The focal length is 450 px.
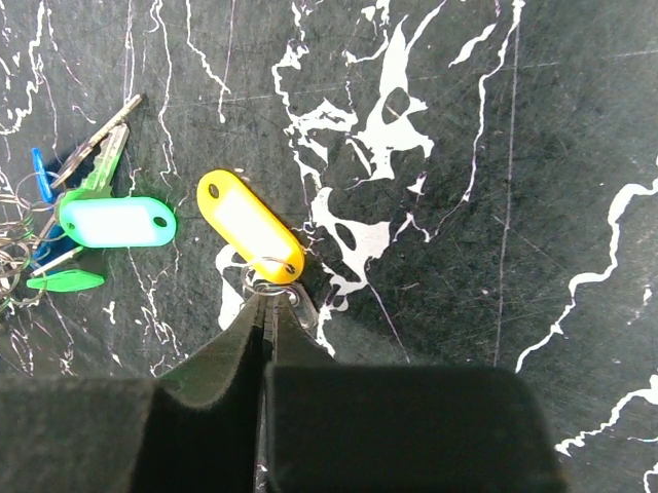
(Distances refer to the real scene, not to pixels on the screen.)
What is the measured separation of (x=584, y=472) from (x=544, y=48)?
4.92 inches

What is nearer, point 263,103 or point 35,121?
point 263,103

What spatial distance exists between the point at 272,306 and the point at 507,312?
0.221ft

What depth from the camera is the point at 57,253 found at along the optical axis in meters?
0.18

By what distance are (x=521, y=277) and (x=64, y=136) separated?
184mm

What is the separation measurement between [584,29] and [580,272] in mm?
57

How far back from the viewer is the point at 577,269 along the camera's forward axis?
0.12 metres

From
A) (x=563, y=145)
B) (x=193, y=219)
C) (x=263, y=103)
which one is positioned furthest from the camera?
(x=193, y=219)

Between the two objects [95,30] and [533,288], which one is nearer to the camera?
[533,288]

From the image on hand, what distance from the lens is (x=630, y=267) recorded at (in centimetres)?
11.4

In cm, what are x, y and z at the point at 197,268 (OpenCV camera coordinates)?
(-5.4, 0.9, 18.1)

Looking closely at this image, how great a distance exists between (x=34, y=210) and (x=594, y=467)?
252 millimetres

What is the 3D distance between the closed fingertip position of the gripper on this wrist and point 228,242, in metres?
0.03

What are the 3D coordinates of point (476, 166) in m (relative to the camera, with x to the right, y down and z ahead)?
(0.038, -0.021, 0.119)

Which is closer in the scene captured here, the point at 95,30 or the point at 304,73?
the point at 304,73

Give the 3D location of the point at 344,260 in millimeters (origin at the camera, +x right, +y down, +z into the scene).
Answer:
(5, 5, 148)

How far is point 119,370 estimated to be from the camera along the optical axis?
0.804 ft

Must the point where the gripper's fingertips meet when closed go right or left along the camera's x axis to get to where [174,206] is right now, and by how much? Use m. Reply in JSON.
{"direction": "left", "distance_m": 0.040}

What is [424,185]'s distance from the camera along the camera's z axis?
0.13m

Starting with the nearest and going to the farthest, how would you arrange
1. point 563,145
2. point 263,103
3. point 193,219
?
1. point 563,145
2. point 263,103
3. point 193,219

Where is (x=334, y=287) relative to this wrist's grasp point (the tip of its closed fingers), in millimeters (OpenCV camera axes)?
(23, -5, 6)

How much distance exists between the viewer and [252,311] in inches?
4.77

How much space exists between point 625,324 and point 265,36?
124mm

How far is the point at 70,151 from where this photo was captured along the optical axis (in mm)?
185

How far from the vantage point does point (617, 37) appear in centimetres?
9.7

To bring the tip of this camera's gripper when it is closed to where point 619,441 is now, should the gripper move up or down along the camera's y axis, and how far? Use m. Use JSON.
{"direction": "down", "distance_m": 0.037}

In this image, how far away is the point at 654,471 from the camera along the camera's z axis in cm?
13.4
